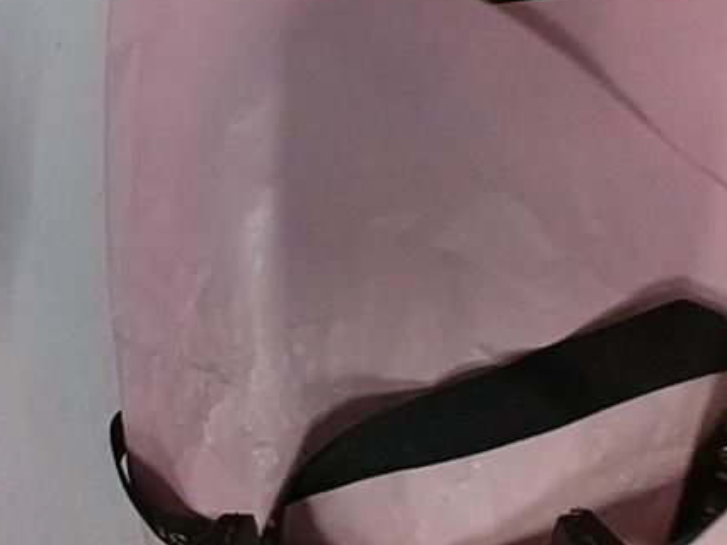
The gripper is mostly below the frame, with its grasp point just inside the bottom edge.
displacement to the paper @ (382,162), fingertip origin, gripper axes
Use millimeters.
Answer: Left: 7mm, then up: 41mm, then forward: 81mm.
